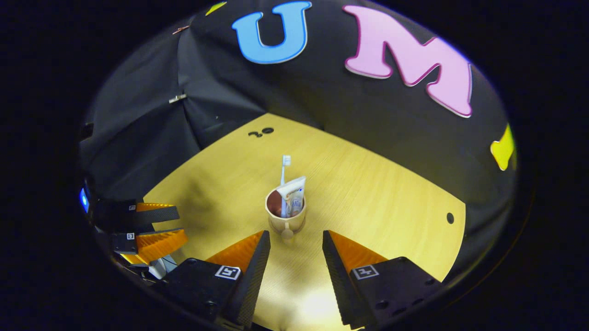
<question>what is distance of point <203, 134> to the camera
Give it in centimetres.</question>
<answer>79.5 centimetres</answer>
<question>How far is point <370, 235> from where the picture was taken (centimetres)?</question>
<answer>29.7 centimetres</answer>
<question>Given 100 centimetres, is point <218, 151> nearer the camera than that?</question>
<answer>yes</answer>
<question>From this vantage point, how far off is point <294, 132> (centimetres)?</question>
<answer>60.5 centimetres</answer>
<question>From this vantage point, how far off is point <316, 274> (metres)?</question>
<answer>0.243 metres</answer>
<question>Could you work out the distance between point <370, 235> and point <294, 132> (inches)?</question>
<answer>20.1 inches</answer>
